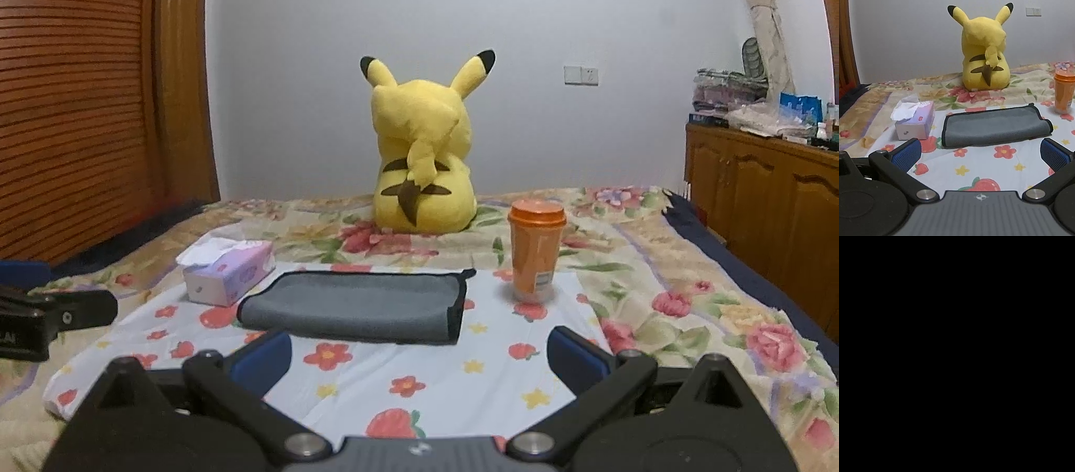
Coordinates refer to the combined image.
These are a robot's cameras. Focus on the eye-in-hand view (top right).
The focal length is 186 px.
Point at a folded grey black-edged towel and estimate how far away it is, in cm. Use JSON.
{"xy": [992, 126], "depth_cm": 52.3}
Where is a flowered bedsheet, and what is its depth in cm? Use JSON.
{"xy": [1005, 163], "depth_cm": 39.5}
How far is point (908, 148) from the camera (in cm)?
11.6
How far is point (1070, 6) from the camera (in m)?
1.73
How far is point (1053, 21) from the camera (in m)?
1.79
